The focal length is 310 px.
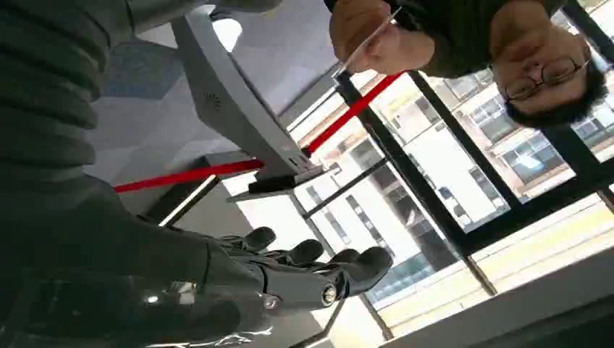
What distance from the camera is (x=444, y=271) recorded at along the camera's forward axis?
3.39 meters

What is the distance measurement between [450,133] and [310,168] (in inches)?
89.87

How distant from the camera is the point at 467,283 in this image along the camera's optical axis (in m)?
3.30

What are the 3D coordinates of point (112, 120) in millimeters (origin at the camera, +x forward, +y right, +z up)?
(1934, -1213, 346)

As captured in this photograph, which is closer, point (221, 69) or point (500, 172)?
point (221, 69)

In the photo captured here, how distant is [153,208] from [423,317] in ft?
11.27

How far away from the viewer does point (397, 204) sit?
352.2cm

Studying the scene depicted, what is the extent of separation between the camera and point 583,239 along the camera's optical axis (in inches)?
112.29

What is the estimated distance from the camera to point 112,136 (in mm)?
2070

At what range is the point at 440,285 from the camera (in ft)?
11.24

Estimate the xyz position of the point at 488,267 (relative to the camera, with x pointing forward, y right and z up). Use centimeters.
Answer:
(319.7, 186.0, -93.3)

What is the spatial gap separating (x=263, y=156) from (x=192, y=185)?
2510mm

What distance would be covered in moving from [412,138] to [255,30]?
1972 mm

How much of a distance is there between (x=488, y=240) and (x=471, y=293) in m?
0.67

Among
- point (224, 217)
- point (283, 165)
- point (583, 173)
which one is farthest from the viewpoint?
point (224, 217)

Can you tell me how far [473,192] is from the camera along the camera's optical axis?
121.93 inches

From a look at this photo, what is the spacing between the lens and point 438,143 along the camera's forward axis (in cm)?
317.6

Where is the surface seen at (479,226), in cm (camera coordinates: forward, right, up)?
(307.6, 170.1, -49.5)

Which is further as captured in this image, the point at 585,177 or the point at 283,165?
the point at 585,177

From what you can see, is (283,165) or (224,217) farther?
(224,217)

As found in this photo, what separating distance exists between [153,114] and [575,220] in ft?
12.15

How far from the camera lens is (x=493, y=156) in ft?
9.76

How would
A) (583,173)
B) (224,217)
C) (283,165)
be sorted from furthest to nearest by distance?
(224,217), (583,173), (283,165)
